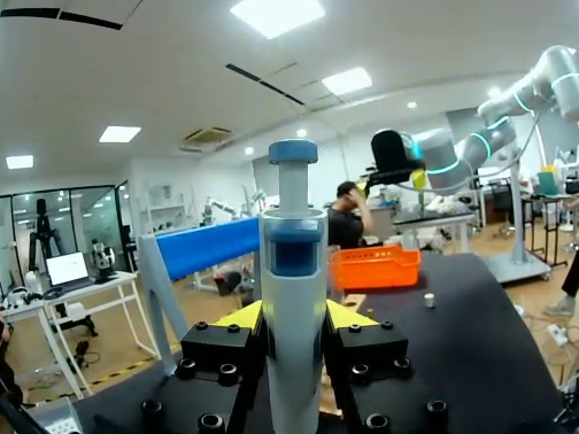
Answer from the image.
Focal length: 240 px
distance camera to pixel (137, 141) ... 3.5 m
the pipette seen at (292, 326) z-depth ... 0.1 m
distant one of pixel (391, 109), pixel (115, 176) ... pixel (115, 176)
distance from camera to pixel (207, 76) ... 2.3 m
